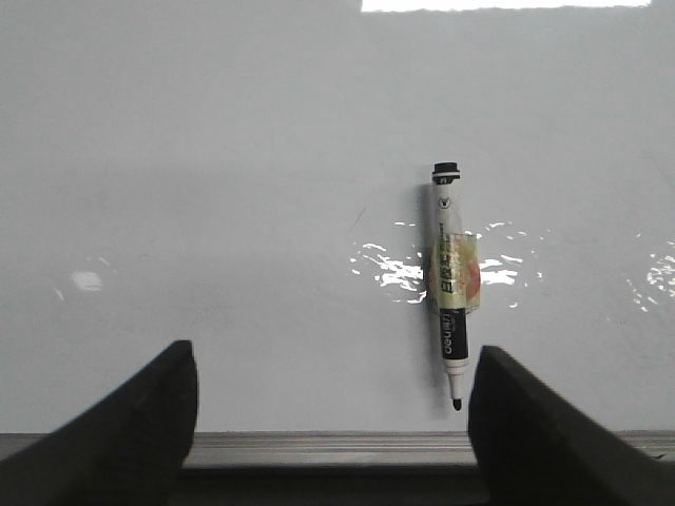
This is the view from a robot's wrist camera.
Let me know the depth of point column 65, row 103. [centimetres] ~30.4 cm.
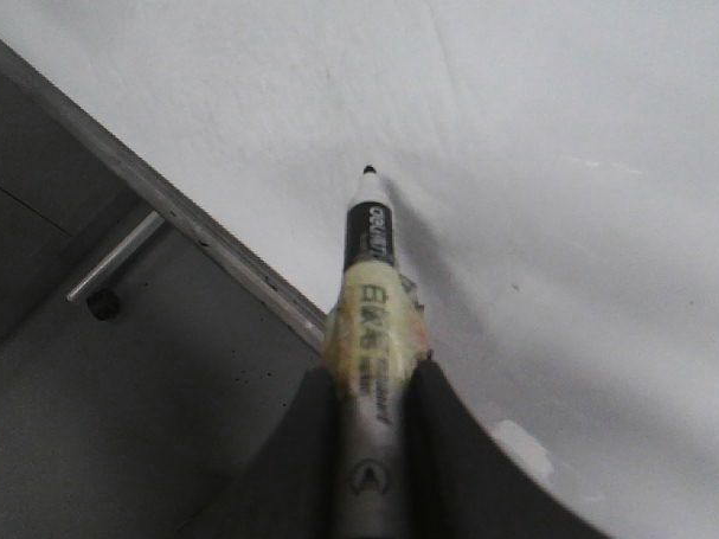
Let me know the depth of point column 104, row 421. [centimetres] ~120.3 cm.
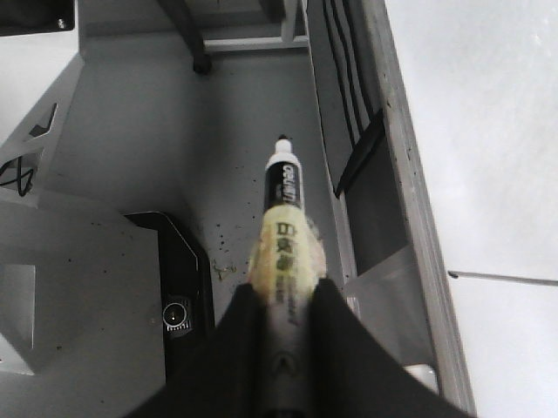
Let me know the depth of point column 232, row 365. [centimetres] ~7.5 cm.
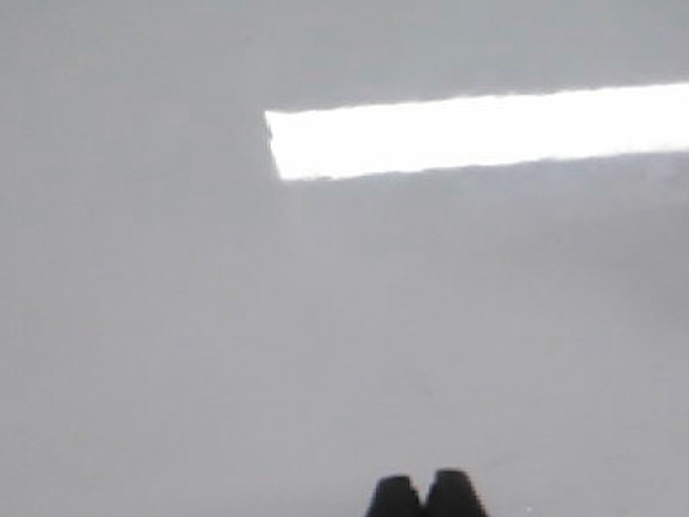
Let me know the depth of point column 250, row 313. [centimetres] ~29.4 cm.
